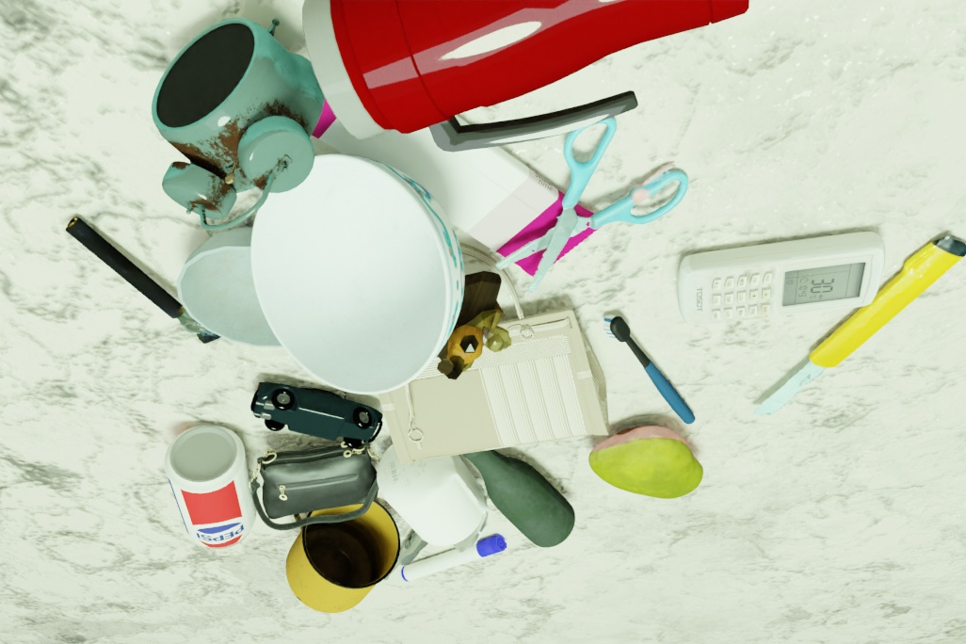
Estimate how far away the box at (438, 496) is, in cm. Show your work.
Edge pixels: (378, 496), (485, 496)
True size across the view ≈ 10.1 cm
Size in pixels = 485 − 378 = 107 px
Focal length ≈ 860 px
Distance = focal length × true size / size in pixels = 860 × 10.1 / 107 = 81.2 cm
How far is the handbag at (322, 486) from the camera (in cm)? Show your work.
Edge pixels: (251, 493), (376, 476)
True size across the view ≈ 11.7 cm
Size in pixels = √((376 − 251)² + (493 − 476)²) = 126 px
Distance = focal length × true size / size in pixels = 860 × 11.7 / 126 = 79.9 cm
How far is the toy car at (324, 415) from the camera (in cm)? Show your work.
Edge pixels: (251, 401), (381, 426)
True size across the view ≈ 11.4 cm
Size in pixels = √((381 − 251)² + (426 − 401)²) = 132 px
Distance = focal length × true size / size in pixels = 860 × 11.4 / 132 = 74.3 cm
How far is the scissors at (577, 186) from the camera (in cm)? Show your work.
Edge pixels: (501, 268), (674, 168)
True size across the view ≈ 12.7 cm
Size in pixels = √((674 − 501)² + (268 − 168)²) = 200 px
Distance = focal length × true size / size in pixels = 860 × 12.7 / 200 = 54.6 cm
